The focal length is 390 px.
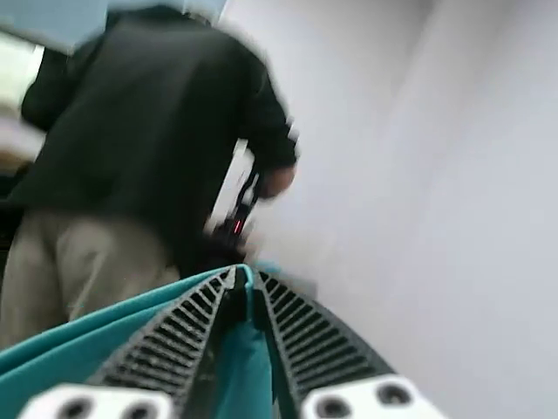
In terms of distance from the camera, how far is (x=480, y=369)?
99.1 centimetres

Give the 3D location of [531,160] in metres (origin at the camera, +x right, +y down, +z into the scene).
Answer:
(0.703, -0.121, 1.083)

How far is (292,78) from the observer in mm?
1728

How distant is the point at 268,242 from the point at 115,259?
114.1cm

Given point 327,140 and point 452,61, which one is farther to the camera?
point 327,140

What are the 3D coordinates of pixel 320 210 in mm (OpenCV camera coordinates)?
(213, 29, 1806)

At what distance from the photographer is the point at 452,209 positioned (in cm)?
128.4

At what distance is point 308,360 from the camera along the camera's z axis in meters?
0.088

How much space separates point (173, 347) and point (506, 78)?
148.4 cm

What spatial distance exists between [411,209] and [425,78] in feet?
1.924

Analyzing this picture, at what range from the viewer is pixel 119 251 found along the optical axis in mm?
679

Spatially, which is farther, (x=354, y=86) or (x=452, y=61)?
(x=354, y=86)

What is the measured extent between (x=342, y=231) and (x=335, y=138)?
0.426m

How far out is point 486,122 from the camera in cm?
129.3

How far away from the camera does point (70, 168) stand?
2.206 ft

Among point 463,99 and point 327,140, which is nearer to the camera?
point 463,99

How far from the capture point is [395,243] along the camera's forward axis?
147.7 cm
